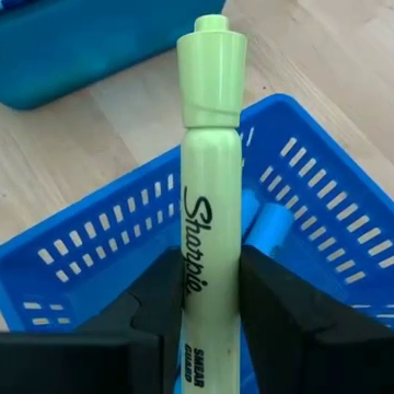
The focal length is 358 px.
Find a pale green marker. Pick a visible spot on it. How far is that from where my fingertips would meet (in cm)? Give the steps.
Where the fingertips would meet: at (205, 259), depth ≈ 10.9 cm
Pale green marker: at (210, 164), depth ≈ 9.3 cm
Forward = object depth − fingertip depth = 9.3 − 10.9 = -1.6 cm
Right of the fingertips ≈ 0.0 cm
Down from the fingertips ≈ -2.7 cm
Straight-line distance = √(forward² + right² + down²) = √((-1.6)² + 0.0² + (-2.7)²) = 3.1 cm
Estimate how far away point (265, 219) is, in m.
0.180
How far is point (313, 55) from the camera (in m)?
0.265
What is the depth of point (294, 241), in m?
0.199
